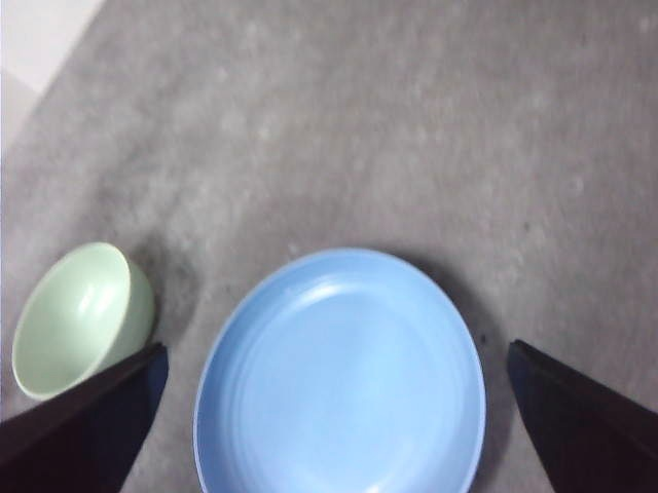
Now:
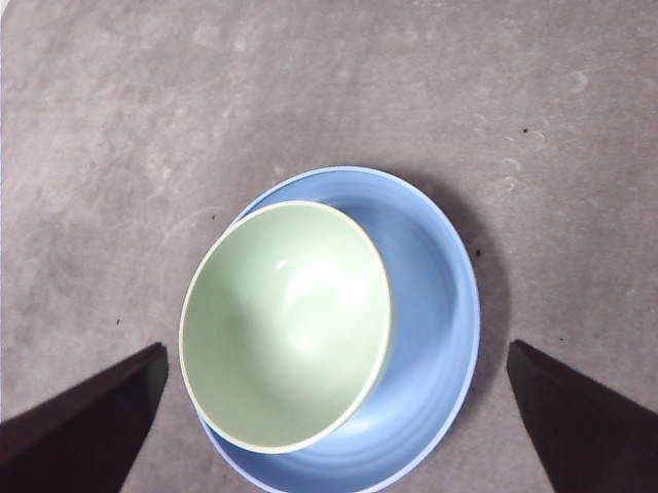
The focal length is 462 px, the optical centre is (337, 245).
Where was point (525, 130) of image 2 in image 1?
[527, 226]
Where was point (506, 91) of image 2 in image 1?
[508, 190]
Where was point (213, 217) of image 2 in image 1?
[228, 289]
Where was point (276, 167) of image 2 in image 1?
[291, 245]
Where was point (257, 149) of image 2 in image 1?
[274, 228]
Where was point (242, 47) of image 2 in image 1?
[265, 136]
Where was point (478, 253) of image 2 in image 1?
[484, 339]
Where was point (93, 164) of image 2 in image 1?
[115, 233]
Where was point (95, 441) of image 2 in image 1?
on the gripper
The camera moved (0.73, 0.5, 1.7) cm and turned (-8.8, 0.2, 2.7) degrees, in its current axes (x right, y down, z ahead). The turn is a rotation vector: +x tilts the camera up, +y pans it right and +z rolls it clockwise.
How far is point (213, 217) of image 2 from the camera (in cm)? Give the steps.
Same point in image 1: (228, 289)
Lens distortion: small
Without the rotation = (228, 289) rotated by (8.8, -0.2, -2.7) degrees = (227, 223)
Shift in x = 227 - 213 = 14 px
Pixels from centre = 227 - 337 = -110 px
Depth = (focal length * move right - pixels from centre * move ahead) / shift = (462 * 0.73 - (-110) * 1.7) / 14 = (337.26 - (-187)) / 14 = 524.26 / 14 = 37.4 cm
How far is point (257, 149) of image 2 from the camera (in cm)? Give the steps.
Same point in image 1: (274, 228)
Lens distortion: small
Without the rotation = (274, 228) rotated by (8.8, -0.2, -2.7) degrees = (269, 159)
Shift in x = 269 - 257 = 12 px
Pixels from centre = 269 - 337 = -68 px
Depth = (focal length * move right - pixels from centre * move ahead) / shift = (462 * 0.73 - (-68) * 1.7) / 12 = (337.26 - (-115.6)) / 12 = 452.86 / 12 = 37.7 cm
